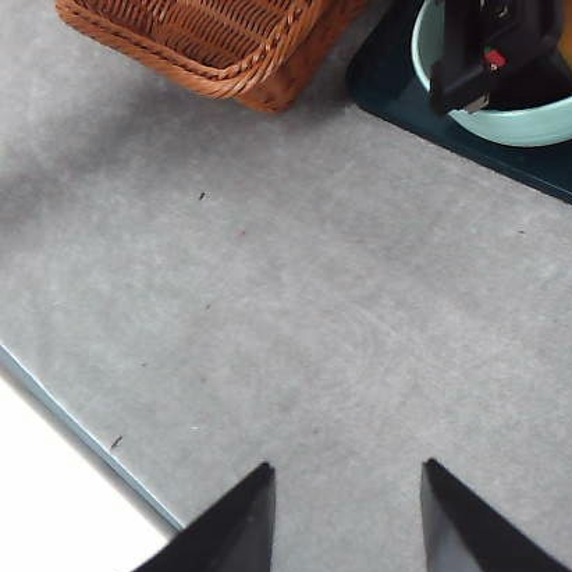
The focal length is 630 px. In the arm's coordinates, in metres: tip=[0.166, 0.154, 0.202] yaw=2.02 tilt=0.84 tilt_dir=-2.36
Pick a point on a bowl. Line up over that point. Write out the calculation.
Bowl: at (543, 117)
Where the gripper would land: (480, 553)
Gap right in the image ≈ 0.049 m
Gap up in the image ≈ 0.173 m
Image right, in the arm's axes = (cos(yaw), sin(yaw)) = (cos(2.02), sin(2.02)) = (-0.434, 0.901)
Image up, in the arm's axes = (-sin(yaw), cos(yaw)) = (-0.901, -0.434)
Move = gap right × image right + gap up × image up = 0.049 × (-0.434, 0.901) + 0.173 × (-0.901, -0.434) = (-0.177, -0.031) m
Target = tip + move = (0.166, 0.154) + (-0.177, -0.031) = (-0.011, 0.123) m
Distance to move = √((-0.177)² + (-0.031)²) = 0.180 m
Lined up already (within 0.02 m)? 0.180 ≥ 0.02, so no
